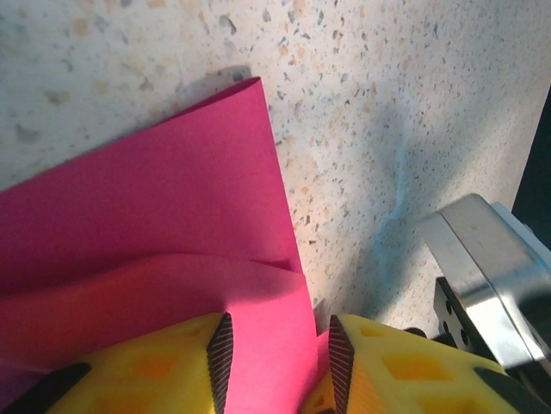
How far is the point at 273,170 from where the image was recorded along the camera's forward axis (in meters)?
0.089

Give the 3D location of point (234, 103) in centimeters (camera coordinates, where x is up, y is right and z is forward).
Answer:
(2.3, -0.9, 7.4)

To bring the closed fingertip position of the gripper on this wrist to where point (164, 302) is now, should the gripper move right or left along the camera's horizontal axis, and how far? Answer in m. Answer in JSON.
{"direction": "left", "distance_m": 0.026}

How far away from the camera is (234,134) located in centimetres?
7.6

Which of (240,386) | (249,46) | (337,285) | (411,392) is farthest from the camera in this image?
(337,285)

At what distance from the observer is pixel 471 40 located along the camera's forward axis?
174 mm

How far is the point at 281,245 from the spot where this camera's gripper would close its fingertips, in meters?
0.024

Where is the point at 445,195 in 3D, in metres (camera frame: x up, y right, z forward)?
(0.007, 0.113, 0.222)

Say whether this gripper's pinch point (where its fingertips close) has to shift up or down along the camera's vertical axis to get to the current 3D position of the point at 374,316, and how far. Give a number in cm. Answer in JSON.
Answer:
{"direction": "down", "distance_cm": 2.8}

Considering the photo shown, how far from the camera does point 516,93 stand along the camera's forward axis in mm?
287

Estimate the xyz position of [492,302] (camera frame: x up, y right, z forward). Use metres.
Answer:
(-0.025, 0.057, 0.088)

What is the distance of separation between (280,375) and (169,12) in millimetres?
118

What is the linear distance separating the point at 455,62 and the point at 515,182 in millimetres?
352

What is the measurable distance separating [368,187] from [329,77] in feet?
0.177

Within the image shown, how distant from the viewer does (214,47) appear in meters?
0.069

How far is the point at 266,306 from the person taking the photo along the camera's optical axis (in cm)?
10.2

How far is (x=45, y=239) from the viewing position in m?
0.055

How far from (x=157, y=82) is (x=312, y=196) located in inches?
2.44

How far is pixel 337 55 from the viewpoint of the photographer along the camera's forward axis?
0.098 meters

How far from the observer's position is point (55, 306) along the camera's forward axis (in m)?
0.060

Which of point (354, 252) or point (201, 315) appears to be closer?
point (201, 315)

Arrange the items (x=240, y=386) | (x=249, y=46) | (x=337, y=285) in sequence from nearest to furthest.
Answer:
(x=249, y=46), (x=240, y=386), (x=337, y=285)

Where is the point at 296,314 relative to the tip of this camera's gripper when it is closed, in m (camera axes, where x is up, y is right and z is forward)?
(-0.003, 0.006, 0.023)

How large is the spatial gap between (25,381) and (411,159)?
0.522 ft

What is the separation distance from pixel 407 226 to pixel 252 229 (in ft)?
0.406

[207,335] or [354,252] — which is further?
[354,252]
